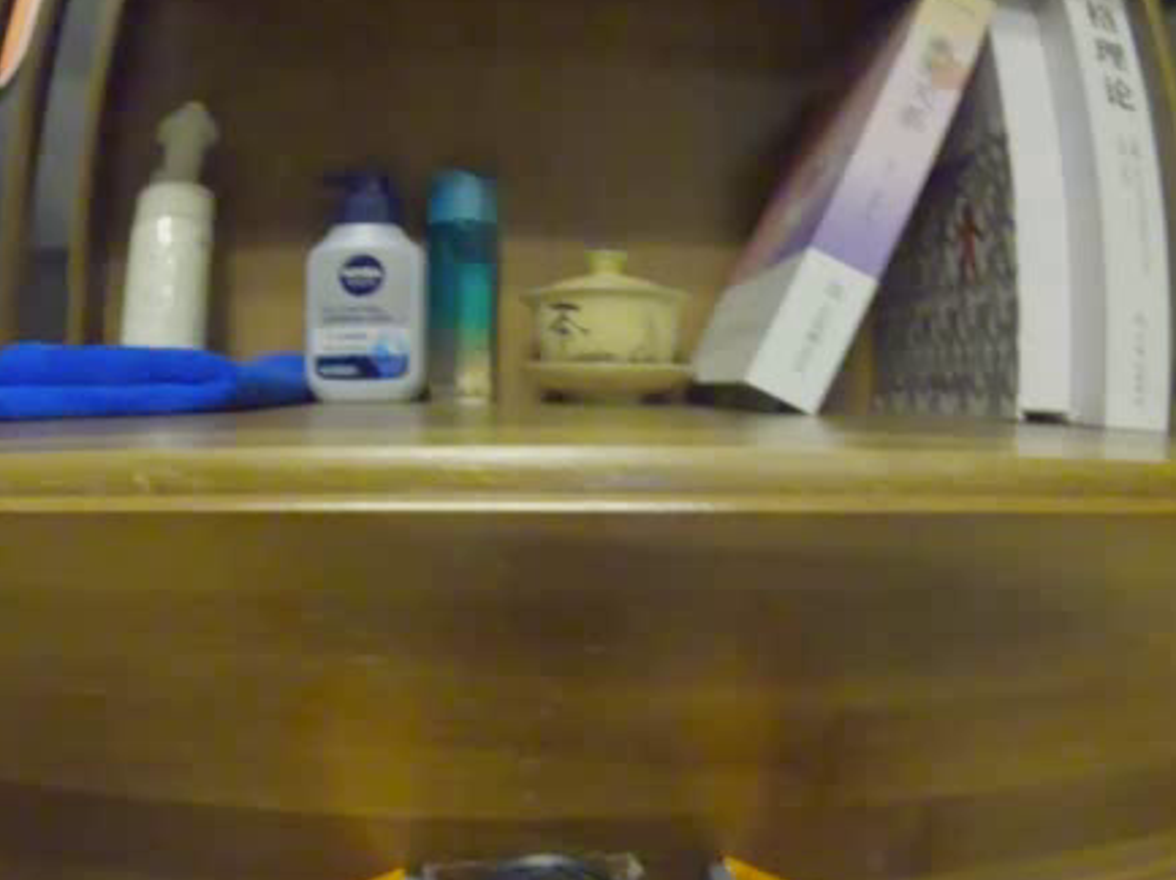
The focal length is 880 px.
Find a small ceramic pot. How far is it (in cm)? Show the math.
Pixel: (607, 316)
Edge pixels: (528, 305), (680, 305)
Size in pixels = 680 − 528 = 152 px
Physical size ≈ 7.4 cm
Distance = focal length × physical size ÷ size in pixels = 880 × 7.4 ÷ 152 = 42.8 cm
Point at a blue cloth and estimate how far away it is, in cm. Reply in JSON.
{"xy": [52, 384], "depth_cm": 32.9}
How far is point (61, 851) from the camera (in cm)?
15.0
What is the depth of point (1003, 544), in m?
0.142
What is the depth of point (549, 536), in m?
0.140
